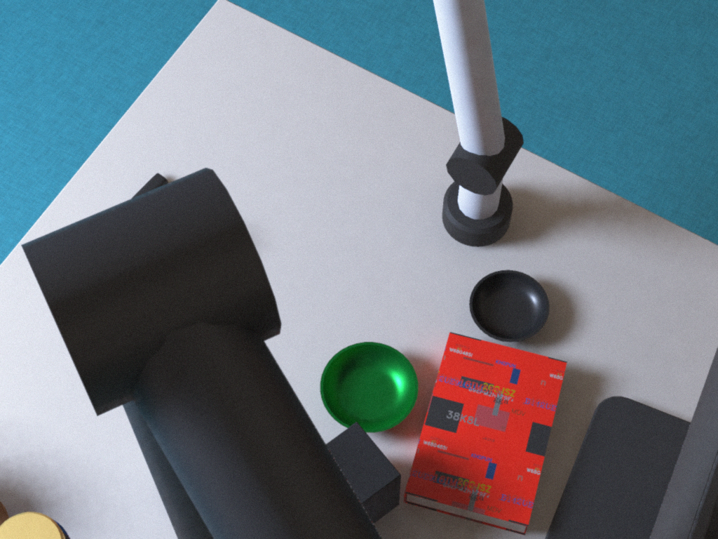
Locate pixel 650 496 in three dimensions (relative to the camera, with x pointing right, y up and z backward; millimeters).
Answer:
(277, -215, -1352)

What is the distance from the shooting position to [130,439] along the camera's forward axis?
1.391 m

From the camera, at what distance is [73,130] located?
7.915ft

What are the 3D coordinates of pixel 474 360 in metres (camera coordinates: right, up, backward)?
(0.113, -0.089, -1.398)

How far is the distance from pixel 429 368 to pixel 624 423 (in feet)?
0.651

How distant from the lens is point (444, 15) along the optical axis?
1.204 meters

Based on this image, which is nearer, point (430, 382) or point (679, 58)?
point (430, 382)

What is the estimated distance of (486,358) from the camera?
4.590 feet

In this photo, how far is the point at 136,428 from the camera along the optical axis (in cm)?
77.4

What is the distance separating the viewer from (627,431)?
1382 mm

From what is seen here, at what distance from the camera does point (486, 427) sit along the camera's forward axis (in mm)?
1366

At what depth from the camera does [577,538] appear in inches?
52.49

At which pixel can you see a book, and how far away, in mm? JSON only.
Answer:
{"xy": [486, 433], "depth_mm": 1363}

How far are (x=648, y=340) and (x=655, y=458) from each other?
5.14 inches

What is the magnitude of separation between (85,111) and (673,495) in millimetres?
1564

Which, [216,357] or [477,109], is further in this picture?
[477,109]

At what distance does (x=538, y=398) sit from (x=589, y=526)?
0.428 ft

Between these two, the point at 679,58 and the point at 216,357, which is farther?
the point at 679,58
